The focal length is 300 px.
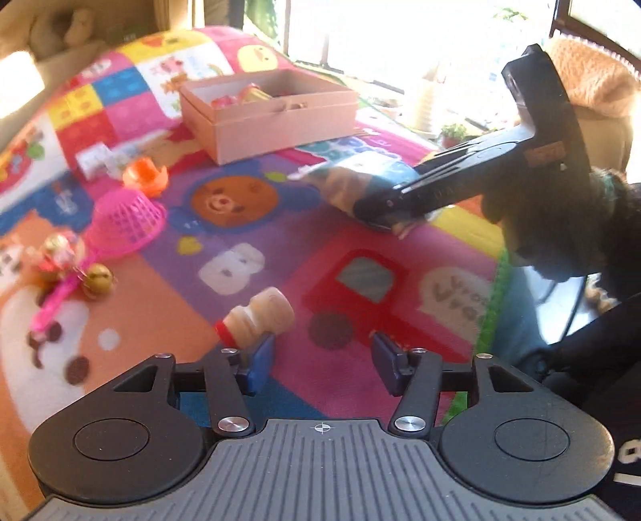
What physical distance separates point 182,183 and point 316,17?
3.138 meters

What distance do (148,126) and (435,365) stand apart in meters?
0.531

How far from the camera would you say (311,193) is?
0.953 ft

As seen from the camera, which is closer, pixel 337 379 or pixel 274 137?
pixel 337 379

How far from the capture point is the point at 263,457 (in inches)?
1.95

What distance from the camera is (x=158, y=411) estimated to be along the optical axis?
0.060 meters

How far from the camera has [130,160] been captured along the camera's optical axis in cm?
32.3

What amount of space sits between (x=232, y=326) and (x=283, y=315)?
0.026 meters

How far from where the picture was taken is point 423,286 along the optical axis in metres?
0.222

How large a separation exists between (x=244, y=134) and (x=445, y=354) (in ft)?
0.963

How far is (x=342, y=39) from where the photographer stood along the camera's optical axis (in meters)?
2.299

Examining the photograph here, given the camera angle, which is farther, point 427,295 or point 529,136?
point 427,295

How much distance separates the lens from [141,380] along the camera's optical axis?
0.255ft

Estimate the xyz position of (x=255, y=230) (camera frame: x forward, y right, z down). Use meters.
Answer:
(0.247, -0.056, -0.030)

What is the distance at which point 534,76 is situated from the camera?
0.434 feet

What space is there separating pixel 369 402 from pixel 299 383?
0.135ft

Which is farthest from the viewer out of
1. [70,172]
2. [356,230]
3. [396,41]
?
[396,41]

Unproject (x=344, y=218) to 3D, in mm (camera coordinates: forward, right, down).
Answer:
(268, 20, -42)

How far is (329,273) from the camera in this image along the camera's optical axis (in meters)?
0.223

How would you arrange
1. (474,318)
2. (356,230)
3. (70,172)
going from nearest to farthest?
(474,318) → (356,230) → (70,172)

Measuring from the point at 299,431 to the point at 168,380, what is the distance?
4.4 cm

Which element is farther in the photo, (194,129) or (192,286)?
(194,129)

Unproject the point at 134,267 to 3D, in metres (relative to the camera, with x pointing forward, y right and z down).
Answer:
(0.204, -0.148, 0.002)
